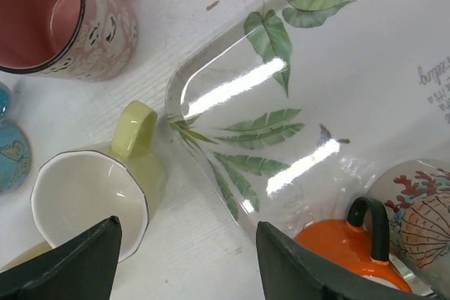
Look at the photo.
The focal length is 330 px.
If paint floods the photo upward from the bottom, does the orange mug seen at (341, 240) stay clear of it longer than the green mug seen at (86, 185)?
no
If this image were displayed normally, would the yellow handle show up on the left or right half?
left
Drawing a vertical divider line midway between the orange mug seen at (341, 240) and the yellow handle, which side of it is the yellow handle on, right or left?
left
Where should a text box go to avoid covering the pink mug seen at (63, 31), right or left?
right
